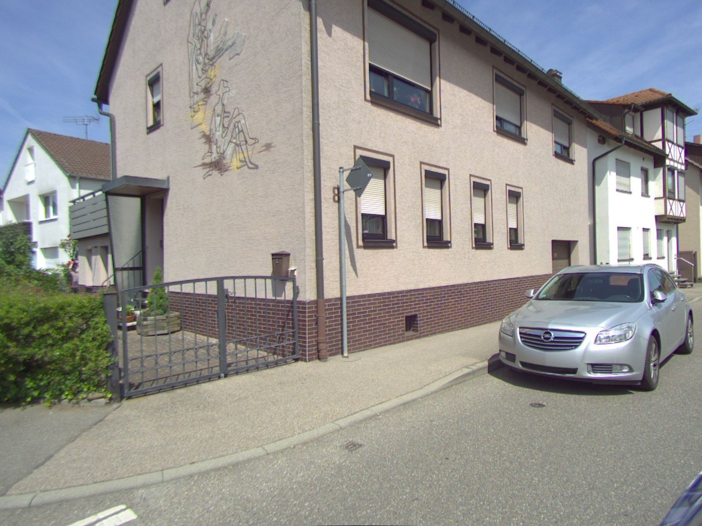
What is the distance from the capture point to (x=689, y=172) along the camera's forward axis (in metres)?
26.4

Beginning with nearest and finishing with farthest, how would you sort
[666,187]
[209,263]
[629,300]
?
1. [629,300]
2. [209,263]
3. [666,187]

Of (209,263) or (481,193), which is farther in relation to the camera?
(481,193)

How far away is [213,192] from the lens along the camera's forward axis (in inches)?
322

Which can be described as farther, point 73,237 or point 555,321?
point 73,237

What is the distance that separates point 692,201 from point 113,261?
3134 centimetres

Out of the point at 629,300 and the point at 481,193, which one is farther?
the point at 481,193

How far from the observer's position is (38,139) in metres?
22.6

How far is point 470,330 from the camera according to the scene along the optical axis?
8.82 metres

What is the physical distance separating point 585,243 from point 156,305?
44.2 feet

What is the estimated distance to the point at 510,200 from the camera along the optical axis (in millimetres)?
11083

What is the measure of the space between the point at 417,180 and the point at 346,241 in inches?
85.5

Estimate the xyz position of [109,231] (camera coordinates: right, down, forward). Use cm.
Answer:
(-545, -69, 1002)

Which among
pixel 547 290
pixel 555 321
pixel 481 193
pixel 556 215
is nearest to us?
pixel 555 321

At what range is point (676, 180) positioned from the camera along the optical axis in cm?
2132

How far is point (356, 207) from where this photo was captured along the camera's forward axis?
274 inches

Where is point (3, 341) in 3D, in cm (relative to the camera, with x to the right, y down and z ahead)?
(-324, 70, 417)

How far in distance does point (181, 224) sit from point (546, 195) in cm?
985

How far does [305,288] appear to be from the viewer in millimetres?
6296

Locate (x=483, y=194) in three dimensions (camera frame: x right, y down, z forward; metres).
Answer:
(3.10, -1.54, 10.09)

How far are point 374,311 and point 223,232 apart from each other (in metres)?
3.05

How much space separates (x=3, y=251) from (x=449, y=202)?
1669 cm

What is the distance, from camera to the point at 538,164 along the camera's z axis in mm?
12153
